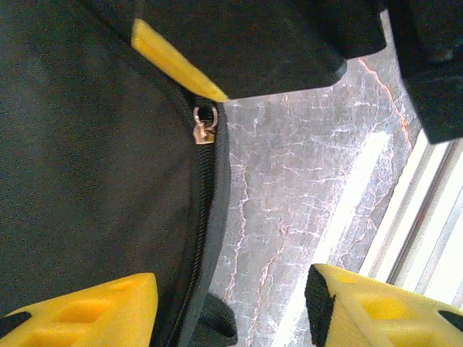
Must the jaws be moved left so they line up with the black strap? Yes or no?
Yes.
